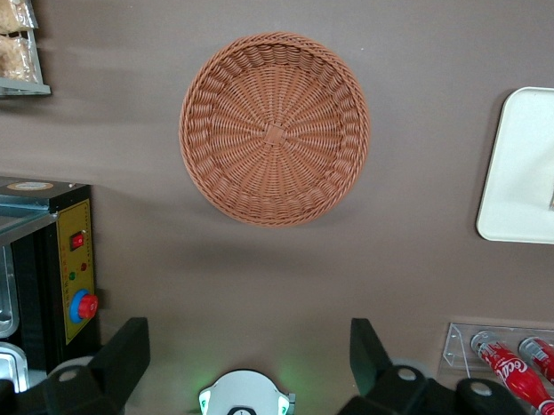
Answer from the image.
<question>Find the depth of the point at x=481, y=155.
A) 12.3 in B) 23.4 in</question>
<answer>B)</answer>
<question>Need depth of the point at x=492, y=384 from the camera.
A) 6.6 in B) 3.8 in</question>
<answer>B)</answer>
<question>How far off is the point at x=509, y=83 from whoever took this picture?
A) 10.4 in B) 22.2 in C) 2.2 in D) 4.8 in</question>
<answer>B)</answer>
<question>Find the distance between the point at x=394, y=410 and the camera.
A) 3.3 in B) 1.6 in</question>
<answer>A)</answer>
